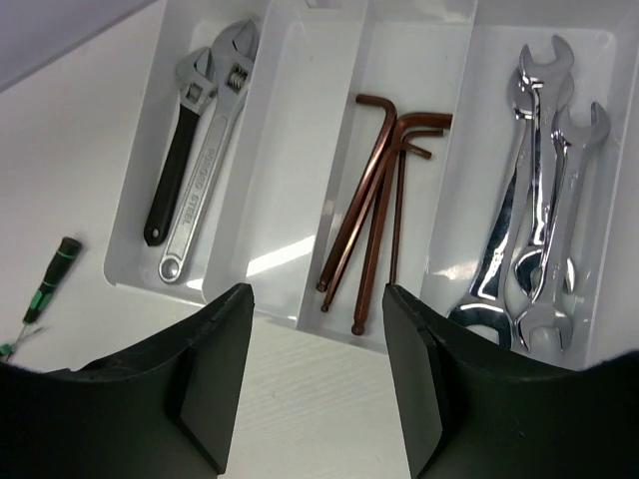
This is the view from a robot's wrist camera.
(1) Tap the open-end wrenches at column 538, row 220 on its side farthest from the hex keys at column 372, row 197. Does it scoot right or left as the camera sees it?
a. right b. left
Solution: b. left
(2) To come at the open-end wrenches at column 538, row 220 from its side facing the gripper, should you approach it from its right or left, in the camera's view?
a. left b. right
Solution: a. left
